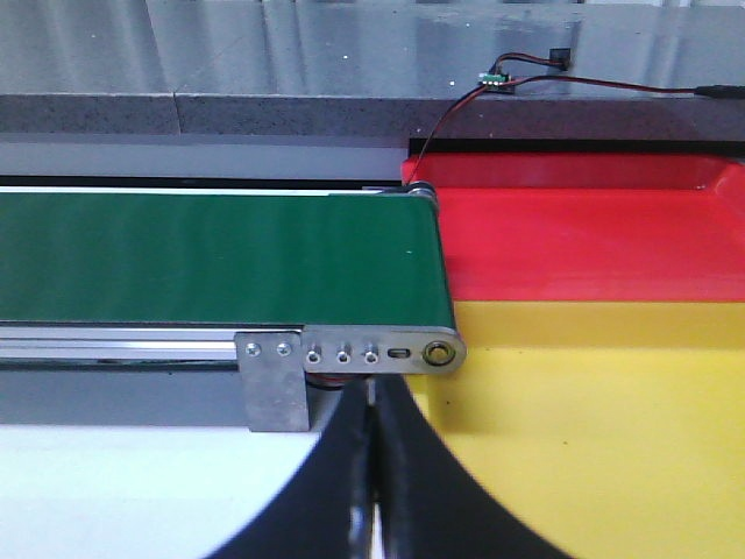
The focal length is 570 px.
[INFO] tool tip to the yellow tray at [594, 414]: 248 mm
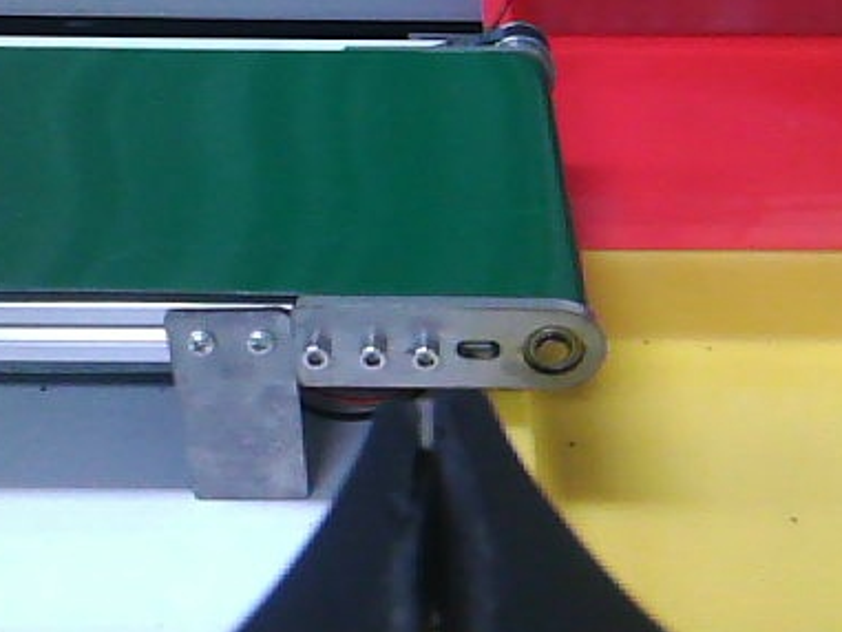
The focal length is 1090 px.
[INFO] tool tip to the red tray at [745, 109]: 430 mm
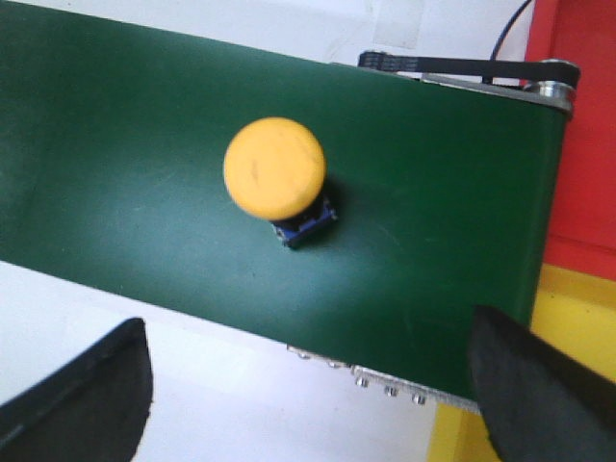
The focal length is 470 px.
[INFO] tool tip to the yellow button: 76 mm
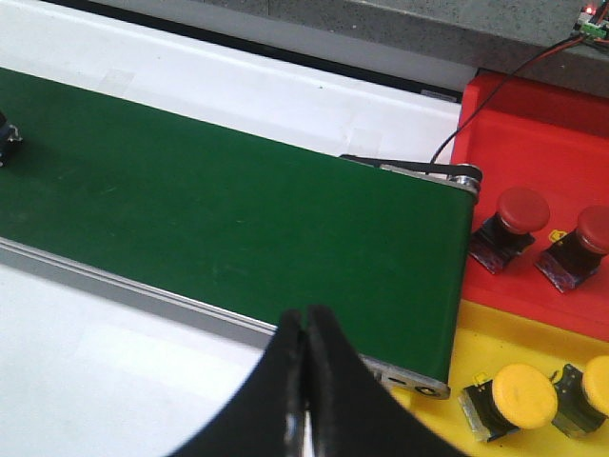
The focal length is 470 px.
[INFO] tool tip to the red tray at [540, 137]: 448 mm
